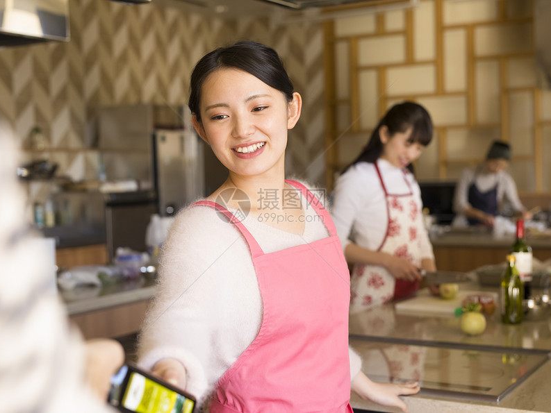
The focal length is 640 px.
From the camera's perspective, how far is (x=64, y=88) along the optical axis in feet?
19.4

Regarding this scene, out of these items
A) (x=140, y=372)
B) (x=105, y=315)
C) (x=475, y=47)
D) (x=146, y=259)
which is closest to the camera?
(x=140, y=372)

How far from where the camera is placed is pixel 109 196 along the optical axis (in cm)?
533

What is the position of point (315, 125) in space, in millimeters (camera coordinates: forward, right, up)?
(7274, 459, 927)

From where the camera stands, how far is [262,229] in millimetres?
1082

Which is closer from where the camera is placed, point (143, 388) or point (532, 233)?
point (143, 388)

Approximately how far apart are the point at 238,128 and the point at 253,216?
16cm

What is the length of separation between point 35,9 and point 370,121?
17.3ft

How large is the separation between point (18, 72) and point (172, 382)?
5.39 m

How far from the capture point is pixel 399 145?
2.52 meters

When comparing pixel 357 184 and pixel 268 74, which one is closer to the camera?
pixel 268 74

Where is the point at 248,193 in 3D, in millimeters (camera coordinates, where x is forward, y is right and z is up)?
(1101, -47, 23)

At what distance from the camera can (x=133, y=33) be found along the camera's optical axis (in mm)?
6594

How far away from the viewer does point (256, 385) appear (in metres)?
1.01

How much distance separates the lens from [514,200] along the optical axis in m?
5.54

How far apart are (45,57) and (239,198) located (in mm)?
5171

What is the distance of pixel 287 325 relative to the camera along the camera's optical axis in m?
1.01

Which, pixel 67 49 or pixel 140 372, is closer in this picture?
pixel 140 372

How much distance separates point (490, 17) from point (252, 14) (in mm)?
2488

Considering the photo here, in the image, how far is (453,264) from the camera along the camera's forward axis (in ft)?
14.4

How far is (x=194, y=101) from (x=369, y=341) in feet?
3.26

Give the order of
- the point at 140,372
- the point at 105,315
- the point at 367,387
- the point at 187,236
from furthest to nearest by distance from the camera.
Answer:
the point at 105,315
the point at 367,387
the point at 187,236
the point at 140,372

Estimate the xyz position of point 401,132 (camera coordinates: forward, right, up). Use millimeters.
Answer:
(2496, 491, 288)
